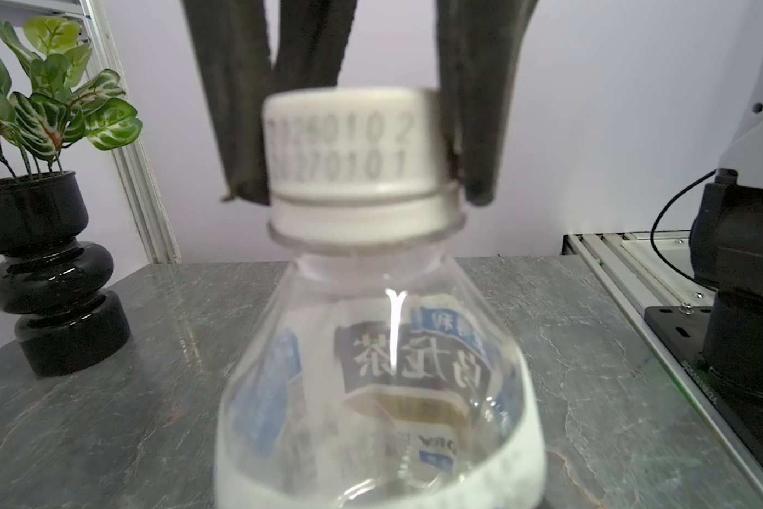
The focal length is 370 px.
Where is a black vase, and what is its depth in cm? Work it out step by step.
Location: (23, 220)
Edges: (14, 180), (80, 369)
Span in pixels = √((80 - 14)² + (369 - 180)²) = 200 px
True span ≈ 17.8 cm
Distance = focal length × true span / span in pixels = 370 × 17.8 / 200 = 32.9 cm
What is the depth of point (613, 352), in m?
0.323
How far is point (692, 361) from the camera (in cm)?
29.1
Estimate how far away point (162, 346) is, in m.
0.403
